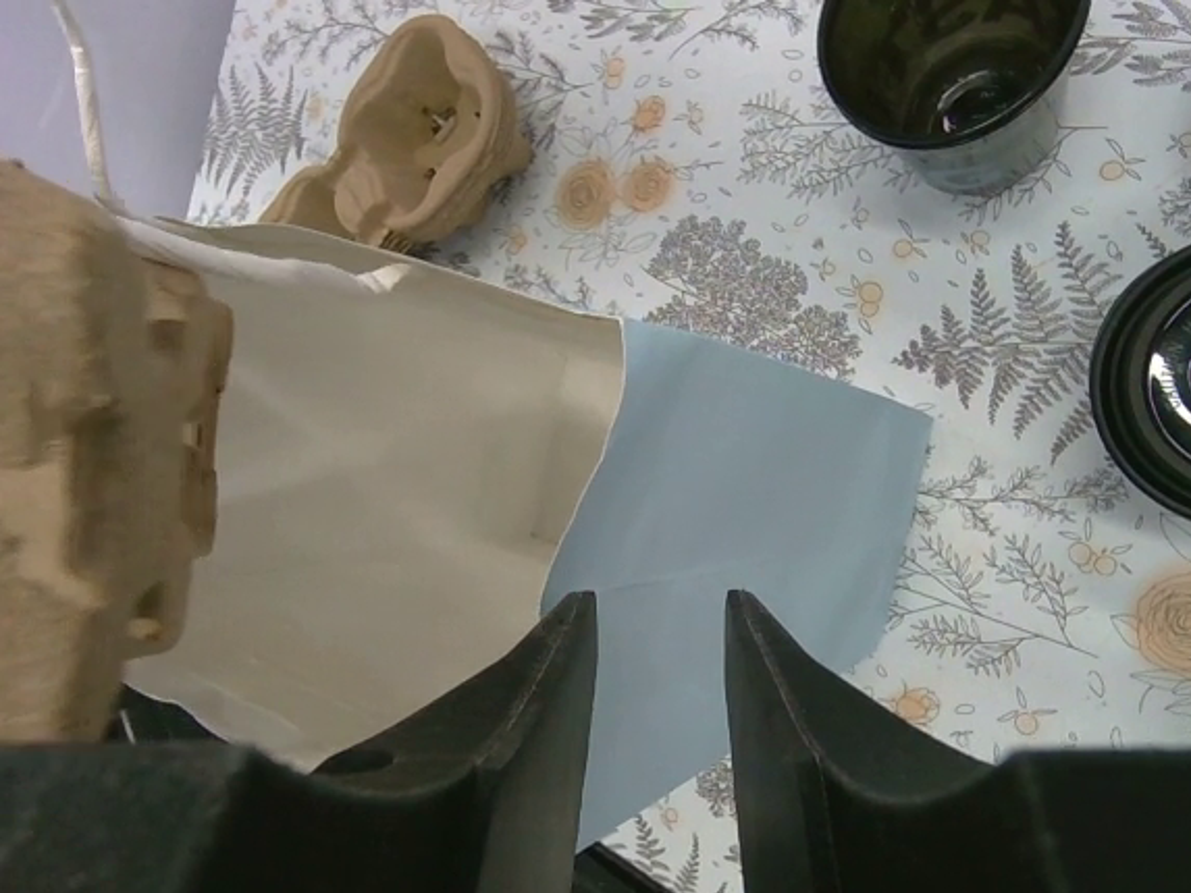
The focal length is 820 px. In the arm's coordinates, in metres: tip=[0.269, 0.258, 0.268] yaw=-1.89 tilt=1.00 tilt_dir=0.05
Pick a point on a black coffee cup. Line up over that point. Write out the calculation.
Black coffee cup: at (953, 82)
Spot straight below the gripper: (937, 568)
Error right in the picture ~ 0.012 m
Error up in the picture ~ 0.216 m
Picture right, in the arm's axes = (cos(yaw), sin(yaw)) = (cos(-1.89), sin(-1.89)) = (-0.314, -0.949)
Picture up, in the arm's axes = (-sin(yaw), cos(yaw)) = (0.949, -0.314)
Move = error right * picture right + error up * picture up = 0.012 * (-0.314, -0.949) + 0.216 * (0.949, -0.314) = (0.201, -0.079) m
Goal = tip + move = (0.269, 0.258) + (0.201, -0.079) = (0.470, 0.179) m
Length of the move = sqrt(0.201**2 + (-0.079)**2) = 0.216 m
Lined up already (within 0.02 m)? 0.216 >= 0.02, so no
